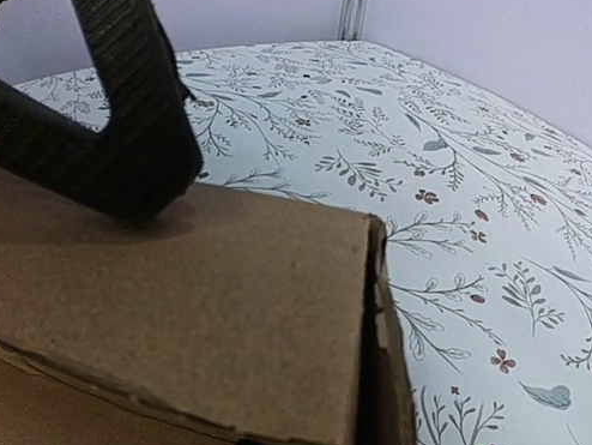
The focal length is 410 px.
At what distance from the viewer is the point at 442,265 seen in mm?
209

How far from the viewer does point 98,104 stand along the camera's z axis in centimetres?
33.9

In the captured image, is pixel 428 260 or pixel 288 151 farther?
pixel 288 151

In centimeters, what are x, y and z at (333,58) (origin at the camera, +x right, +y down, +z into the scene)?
(5.2, -22.5, 52.9)

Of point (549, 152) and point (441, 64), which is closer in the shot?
point (549, 152)

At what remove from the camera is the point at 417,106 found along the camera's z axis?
41.1 centimetres

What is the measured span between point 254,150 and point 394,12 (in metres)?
0.49

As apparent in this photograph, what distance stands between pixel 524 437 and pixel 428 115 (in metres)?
0.33

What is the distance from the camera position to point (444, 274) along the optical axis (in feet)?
0.67

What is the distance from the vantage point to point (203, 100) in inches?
14.11

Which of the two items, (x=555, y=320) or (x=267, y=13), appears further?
(x=267, y=13)

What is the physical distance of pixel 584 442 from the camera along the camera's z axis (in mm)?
126

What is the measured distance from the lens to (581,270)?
0.22 meters

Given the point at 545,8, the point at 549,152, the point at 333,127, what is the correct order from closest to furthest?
the point at 333,127 < the point at 549,152 < the point at 545,8

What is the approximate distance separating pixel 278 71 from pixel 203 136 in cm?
19.5

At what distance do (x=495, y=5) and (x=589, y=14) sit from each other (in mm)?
138

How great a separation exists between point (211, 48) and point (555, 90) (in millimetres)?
488

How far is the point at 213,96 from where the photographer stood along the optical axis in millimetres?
368

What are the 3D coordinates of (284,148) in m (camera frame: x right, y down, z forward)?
(-0.008, -0.054, 0.295)

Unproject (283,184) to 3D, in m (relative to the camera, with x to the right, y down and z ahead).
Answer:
(-0.008, -0.024, 0.256)

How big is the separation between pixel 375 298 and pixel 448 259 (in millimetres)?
166

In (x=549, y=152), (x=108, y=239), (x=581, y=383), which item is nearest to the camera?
(x=108, y=239)

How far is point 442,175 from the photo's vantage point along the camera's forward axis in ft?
0.95
